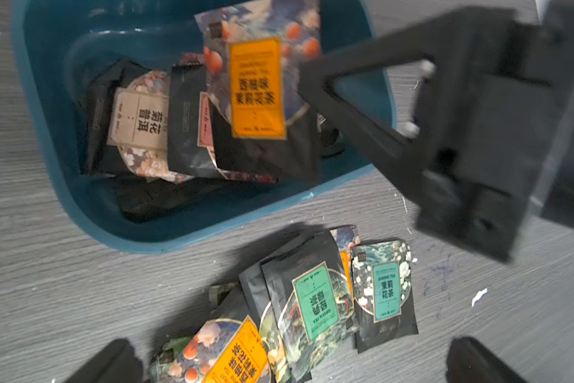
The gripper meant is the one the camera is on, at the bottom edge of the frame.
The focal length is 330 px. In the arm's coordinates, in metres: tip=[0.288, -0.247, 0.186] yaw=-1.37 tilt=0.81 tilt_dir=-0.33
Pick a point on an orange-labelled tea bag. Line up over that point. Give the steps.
Orange-labelled tea bag: at (255, 86)
Going straight down, the gripper lands at: (174, 291)
Offset right in the picture ≈ 0.017 m
Offset up in the picture ≈ 0.111 m
Picture right, in the arm's axes = (cos(yaw), sin(yaw)) = (cos(-1.37), sin(-1.37)) = (0.199, -0.980)
Picture up, in the arm's axes = (-sin(yaw), cos(yaw)) = (0.980, 0.199)
Move = offset right * picture right + offset up * picture up = 0.017 * (0.199, -0.980) + 0.111 * (0.980, 0.199) = (0.112, 0.005) m
New position = tip + move = (0.288, -0.247) + (0.112, 0.005) = (0.400, -0.242) m
Distance to move = sqrt(0.112^2 + 0.005^2) = 0.112 m
Lined up already (within 0.02 m)? 0.112 >= 0.02, so no
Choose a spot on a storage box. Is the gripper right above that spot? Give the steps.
Storage box: at (30, 55)
Going straight down, the gripper lands at: (174, 291)
Offset right in the picture ≈ -0.089 m
Offset up in the picture ≈ 0.118 m
Picture right, in the arm's axes = (cos(yaw), sin(yaw)) = (cos(-1.37), sin(-1.37)) = (0.199, -0.980)
Picture up, in the arm's axes = (-sin(yaw), cos(yaw)) = (0.980, 0.199)
Move = offset right * picture right + offset up * picture up = -0.089 * (0.199, -0.980) + 0.118 * (0.980, 0.199) = (0.098, 0.111) m
New position = tip + move = (0.288, -0.247) + (0.098, 0.111) = (0.386, -0.136) m
Distance to move = sqrt(0.098^2 + 0.111^2) = 0.148 m
Lined up (within 0.02 m)? 0.148 >= 0.02, so no
